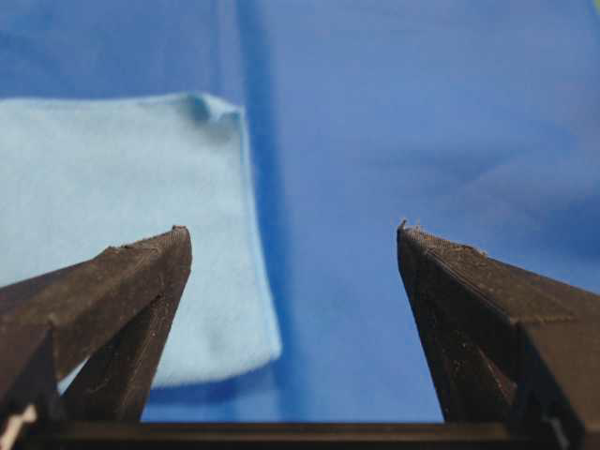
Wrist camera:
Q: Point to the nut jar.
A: There isn't a nut jar in this view.
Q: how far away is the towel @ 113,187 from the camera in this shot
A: About 29.6 centimeters
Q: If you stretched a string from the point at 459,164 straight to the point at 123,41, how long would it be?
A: About 20.6 centimeters
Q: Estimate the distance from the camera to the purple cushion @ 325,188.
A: I can't spot any purple cushion.
